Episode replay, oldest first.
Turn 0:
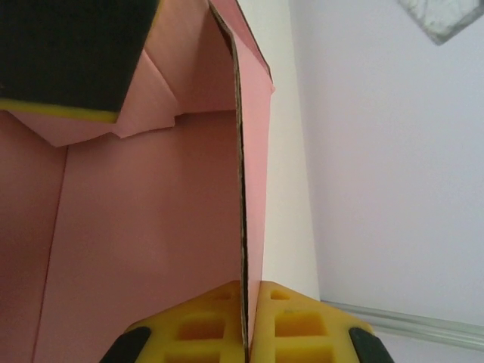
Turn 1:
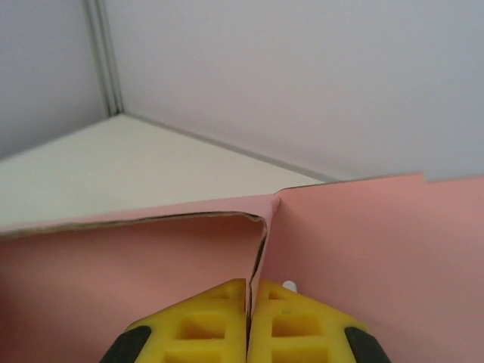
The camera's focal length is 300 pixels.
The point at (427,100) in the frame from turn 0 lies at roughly 19.0in from the camera.
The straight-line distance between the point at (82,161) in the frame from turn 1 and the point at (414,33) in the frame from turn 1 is 21.8in.
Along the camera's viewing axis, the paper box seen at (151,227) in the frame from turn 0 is 5.6in out.
